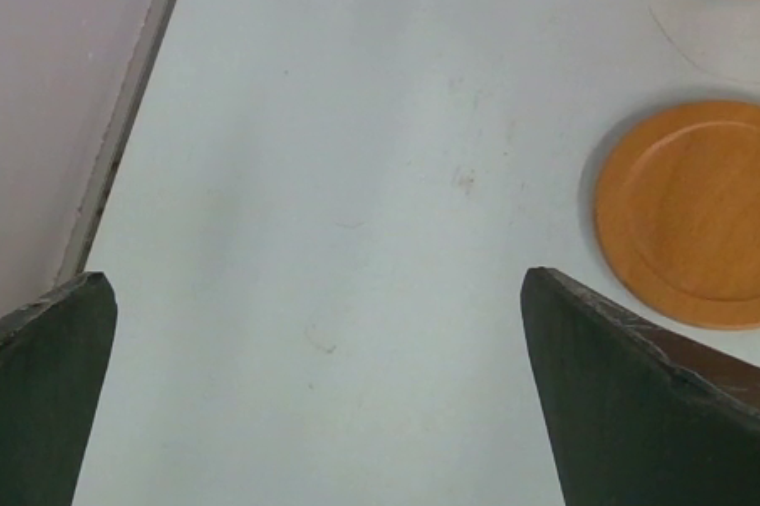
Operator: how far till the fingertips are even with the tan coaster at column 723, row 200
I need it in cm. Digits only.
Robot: 9.4
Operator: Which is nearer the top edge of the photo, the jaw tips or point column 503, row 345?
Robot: the jaw tips
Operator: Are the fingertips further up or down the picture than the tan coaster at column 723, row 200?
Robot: down
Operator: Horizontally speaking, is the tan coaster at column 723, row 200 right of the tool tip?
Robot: yep
